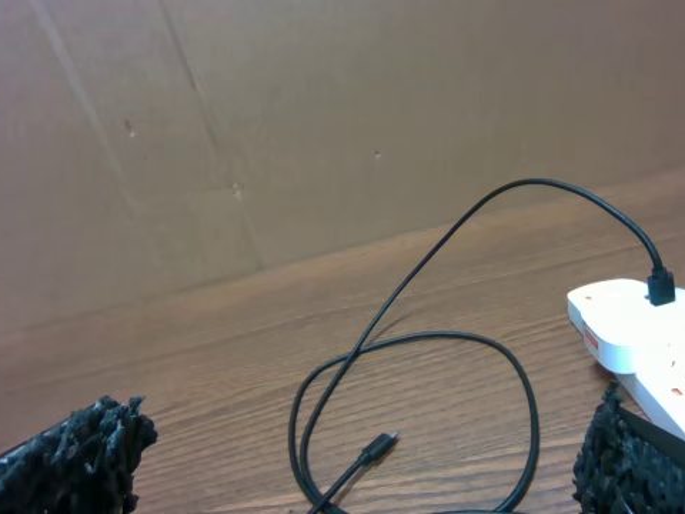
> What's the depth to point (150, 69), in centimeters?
Close to 56.1 cm.
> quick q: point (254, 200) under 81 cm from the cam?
Yes.
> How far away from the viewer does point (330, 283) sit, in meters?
Its depth is about 0.565 m.
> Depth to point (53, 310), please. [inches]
That's 27.8 in.
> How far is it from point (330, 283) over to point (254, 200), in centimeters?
The distance is about 16.0 cm.
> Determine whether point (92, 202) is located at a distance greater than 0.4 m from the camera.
Yes.
